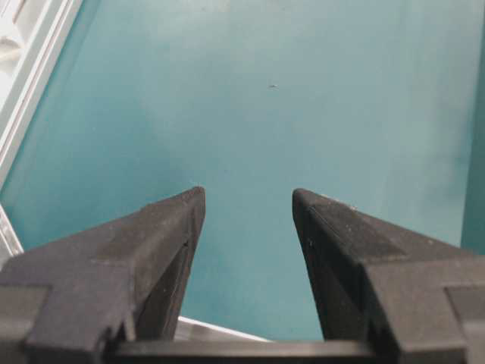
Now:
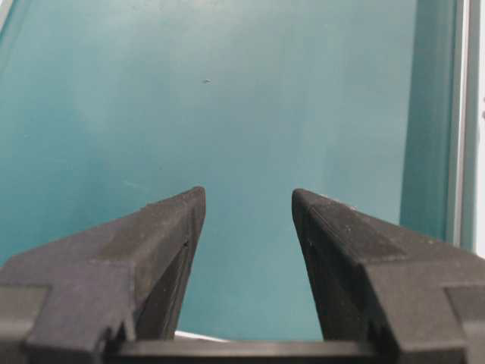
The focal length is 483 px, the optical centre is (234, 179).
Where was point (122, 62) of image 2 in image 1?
[188, 62]
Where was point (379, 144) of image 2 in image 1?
[444, 156]
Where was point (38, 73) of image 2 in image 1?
[104, 69]
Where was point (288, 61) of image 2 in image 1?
[354, 68]
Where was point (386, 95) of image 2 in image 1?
[452, 108]
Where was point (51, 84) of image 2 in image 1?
[117, 81]
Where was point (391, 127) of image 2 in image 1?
[457, 140]
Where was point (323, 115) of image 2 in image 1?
[389, 125]
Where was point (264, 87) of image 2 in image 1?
[330, 93]
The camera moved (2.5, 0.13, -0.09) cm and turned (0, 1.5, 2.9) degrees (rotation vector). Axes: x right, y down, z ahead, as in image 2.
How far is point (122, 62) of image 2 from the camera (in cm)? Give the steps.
Match in image 1: (188, 62)
Lens distortion: small
With the camera's turn undone = (188, 62) rotated by (0, -1.5, -2.9) degrees = (169, 64)
Shift in x = 169 − 122 = 47 px
Pixels from centre = 169 − 234 = -65 px
Depth = (focal length × move right − pixels from centre × move ahead) / shift = (483 × 2.5 − (-65) × (-0.09)) / 47 = (1207.5 − 5.85) / 47 = 1201.65 / 47 = 25.6 cm
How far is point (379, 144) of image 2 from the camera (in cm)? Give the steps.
Match in image 1: (444, 156)
Lens distortion: small
With the camera's turn undone = (444, 156) rotated by (0, -1.5, -2.9) degrees = (428, 146)
Shift in x = 428 − 379 = 49 px
Pixels from centre = 428 − 234 = 194 px
Depth = (focal length × move right − pixels from centre × move ahead) / shift = (483 × 2.5 − 194 × (-0.09)) / 49 = (1207.5 − (-17.46)) / 49 = 1224.96 / 49 = 25.0 cm
